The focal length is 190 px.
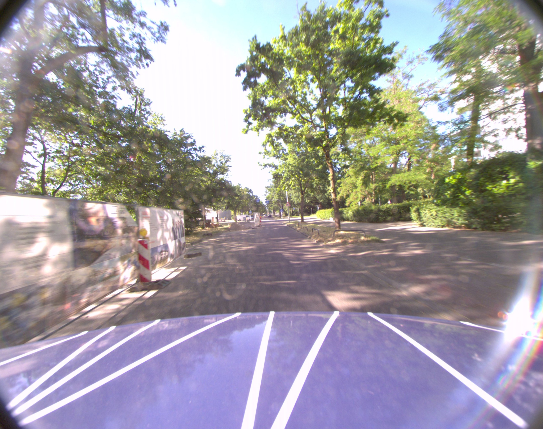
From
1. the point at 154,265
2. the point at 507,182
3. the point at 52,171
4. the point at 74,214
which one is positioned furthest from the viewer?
the point at 52,171

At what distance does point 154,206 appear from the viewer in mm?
16095

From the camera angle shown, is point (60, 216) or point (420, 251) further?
point (420, 251)

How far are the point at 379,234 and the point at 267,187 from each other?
70.3m

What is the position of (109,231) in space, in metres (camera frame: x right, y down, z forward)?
(-3.12, 0.28, 3.65)

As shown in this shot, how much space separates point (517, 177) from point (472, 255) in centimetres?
458

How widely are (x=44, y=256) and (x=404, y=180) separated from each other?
2195 centimetres

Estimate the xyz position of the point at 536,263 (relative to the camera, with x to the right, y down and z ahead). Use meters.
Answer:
(6.15, 1.09, 4.44)

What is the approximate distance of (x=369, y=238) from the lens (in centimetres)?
1007

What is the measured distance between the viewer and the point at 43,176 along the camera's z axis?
1141 cm

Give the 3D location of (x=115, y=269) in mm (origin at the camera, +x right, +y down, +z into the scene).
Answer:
(-3101, 1053, 3773)

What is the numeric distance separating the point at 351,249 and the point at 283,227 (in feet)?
51.4

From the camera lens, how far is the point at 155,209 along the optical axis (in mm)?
17397

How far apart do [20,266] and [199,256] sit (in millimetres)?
5972

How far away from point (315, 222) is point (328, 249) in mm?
18050

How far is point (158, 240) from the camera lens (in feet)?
17.9

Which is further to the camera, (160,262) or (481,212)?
(481,212)

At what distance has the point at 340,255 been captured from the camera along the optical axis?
7398mm

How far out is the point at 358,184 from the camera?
31.8 metres

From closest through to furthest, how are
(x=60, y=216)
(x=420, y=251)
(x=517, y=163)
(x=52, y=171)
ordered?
(x=60, y=216)
(x=420, y=251)
(x=517, y=163)
(x=52, y=171)

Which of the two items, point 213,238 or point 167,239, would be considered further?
point 213,238

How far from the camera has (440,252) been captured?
609 cm

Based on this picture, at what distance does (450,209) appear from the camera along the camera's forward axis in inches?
381
